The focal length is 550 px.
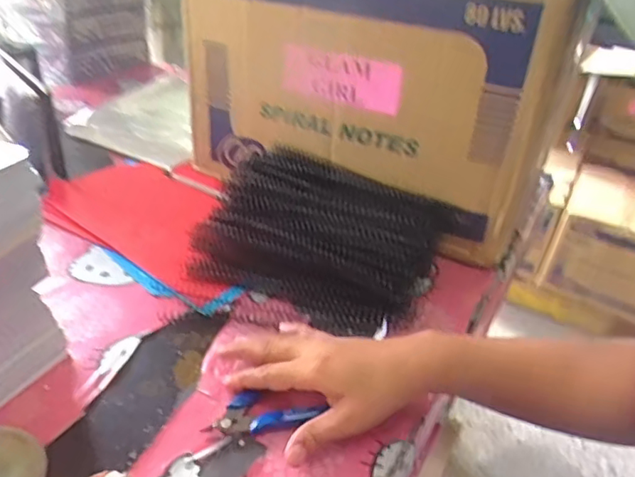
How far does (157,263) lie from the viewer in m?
0.557

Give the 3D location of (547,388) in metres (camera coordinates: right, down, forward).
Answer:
(0.173, 0.113, 0.414)

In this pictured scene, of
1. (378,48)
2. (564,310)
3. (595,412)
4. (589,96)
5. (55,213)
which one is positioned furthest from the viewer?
(589,96)

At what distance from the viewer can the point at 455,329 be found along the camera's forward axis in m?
0.531

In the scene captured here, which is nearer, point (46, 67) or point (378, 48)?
point (378, 48)

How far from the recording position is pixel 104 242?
0.584 meters

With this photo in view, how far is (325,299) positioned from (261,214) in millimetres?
112

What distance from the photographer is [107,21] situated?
1035 millimetres

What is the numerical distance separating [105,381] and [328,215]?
0.252m

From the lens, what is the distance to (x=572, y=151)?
2014 mm

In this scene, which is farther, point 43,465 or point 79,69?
point 79,69

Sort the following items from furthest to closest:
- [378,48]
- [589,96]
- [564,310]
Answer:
[589,96], [564,310], [378,48]

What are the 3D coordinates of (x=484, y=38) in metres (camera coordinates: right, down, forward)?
(0.152, -0.182, 0.501)

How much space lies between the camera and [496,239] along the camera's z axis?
0.590m

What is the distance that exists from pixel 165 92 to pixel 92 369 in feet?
1.829

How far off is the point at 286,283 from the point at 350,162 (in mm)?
169

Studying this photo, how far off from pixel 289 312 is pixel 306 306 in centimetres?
1.8

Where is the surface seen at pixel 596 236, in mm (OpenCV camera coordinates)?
(836, -5, 1652)

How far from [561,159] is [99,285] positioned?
1859 millimetres

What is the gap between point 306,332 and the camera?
460 mm

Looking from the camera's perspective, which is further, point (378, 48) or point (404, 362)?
point (378, 48)

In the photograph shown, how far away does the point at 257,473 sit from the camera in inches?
14.80

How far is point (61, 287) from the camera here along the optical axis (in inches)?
20.72
